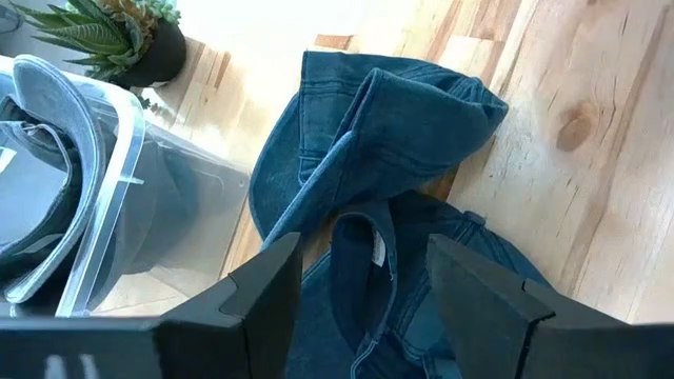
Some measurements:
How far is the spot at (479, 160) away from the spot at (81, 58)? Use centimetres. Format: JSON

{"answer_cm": 37.0}

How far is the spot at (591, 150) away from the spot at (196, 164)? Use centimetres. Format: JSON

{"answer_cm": 31.3}

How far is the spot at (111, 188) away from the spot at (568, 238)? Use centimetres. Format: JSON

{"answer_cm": 29.3}

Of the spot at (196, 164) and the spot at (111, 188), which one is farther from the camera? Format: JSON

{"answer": "spot at (196, 164)"}

